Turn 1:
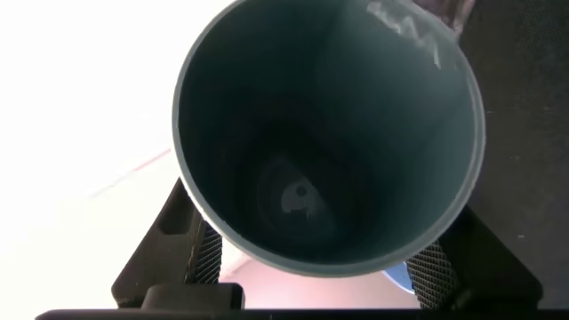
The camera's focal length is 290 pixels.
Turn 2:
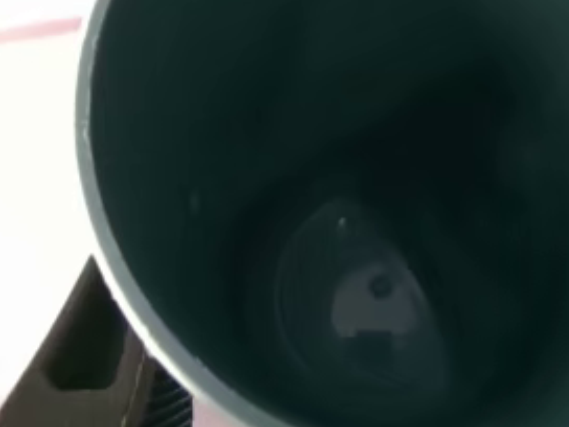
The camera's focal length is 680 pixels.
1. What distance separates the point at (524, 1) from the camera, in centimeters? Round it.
Depth: 10 centimeters.
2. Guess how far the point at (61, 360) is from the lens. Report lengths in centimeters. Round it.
Depth: 9 centimeters.
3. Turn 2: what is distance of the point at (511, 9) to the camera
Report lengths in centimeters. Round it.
I'd estimate 10 centimeters.
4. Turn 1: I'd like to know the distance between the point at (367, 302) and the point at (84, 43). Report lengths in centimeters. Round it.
It comes to 63 centimeters.
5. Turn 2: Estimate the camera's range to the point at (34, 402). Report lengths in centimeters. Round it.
Depth: 8 centimeters.
